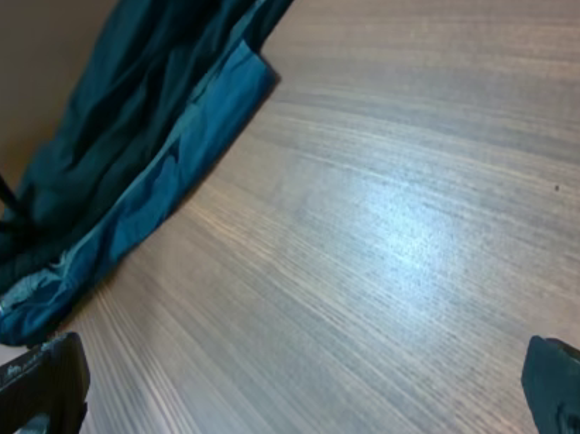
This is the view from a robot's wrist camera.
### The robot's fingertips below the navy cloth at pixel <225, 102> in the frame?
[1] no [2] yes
[2] yes

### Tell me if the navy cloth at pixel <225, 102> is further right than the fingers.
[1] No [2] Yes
[1] No

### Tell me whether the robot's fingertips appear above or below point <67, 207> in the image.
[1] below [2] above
[1] below

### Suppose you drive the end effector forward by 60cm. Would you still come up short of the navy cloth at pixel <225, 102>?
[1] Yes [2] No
[2] No

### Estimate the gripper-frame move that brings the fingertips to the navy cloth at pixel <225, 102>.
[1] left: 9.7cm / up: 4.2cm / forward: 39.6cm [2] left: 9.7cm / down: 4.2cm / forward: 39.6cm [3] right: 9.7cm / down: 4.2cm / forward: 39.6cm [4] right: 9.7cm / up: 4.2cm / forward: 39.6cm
[2] left: 9.7cm / down: 4.2cm / forward: 39.6cm

